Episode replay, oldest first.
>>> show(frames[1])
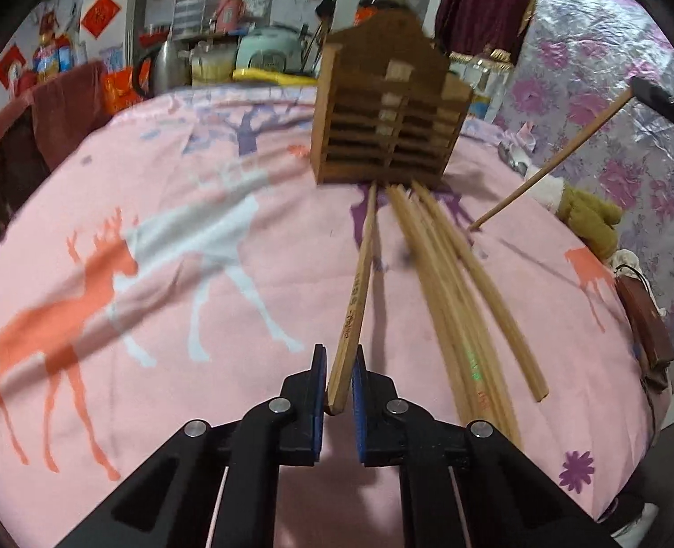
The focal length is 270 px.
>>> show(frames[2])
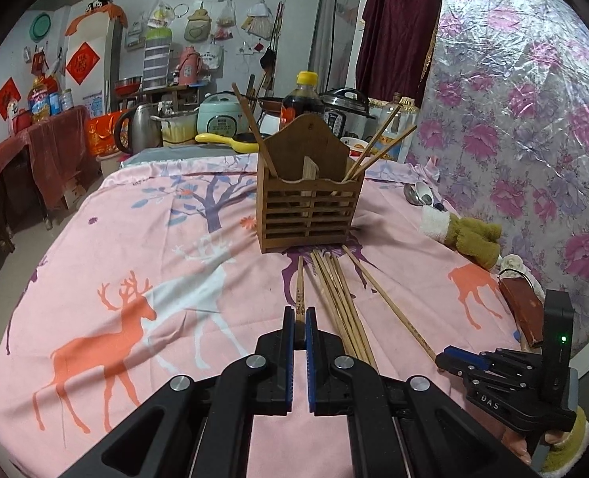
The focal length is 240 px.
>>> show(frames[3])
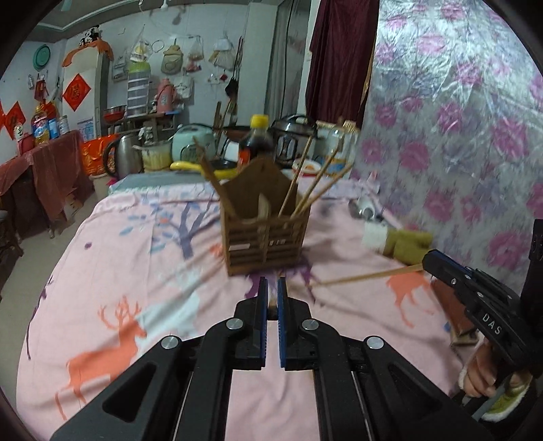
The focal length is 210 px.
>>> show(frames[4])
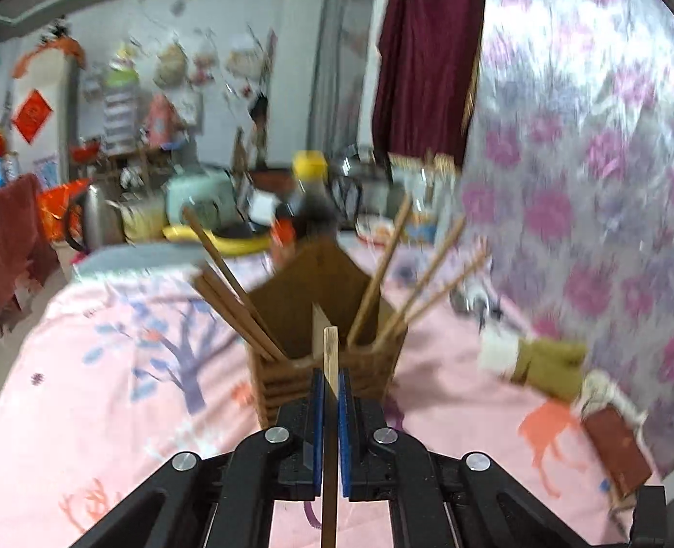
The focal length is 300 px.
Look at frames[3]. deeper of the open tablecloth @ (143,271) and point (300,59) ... Point (300,59).
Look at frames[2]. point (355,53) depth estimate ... 1.06 m.
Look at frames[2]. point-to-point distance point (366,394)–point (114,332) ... 0.28 m.
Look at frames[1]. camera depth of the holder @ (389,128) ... 0.23 m.
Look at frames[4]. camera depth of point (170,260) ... 0.63 m.
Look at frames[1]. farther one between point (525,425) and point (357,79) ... Point (357,79).
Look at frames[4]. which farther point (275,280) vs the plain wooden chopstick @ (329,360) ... Point (275,280).
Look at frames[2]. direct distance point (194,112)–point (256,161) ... 0.47 m.
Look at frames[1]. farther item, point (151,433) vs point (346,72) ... Point (346,72).
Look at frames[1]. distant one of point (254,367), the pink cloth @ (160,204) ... The pink cloth @ (160,204).
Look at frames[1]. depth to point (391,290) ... 0.18 m.
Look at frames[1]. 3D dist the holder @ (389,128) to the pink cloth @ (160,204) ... 0.22 m.
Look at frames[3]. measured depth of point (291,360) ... 0.06 m.
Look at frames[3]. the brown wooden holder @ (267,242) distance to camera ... 0.36 m.
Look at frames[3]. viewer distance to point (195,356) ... 0.07 m.
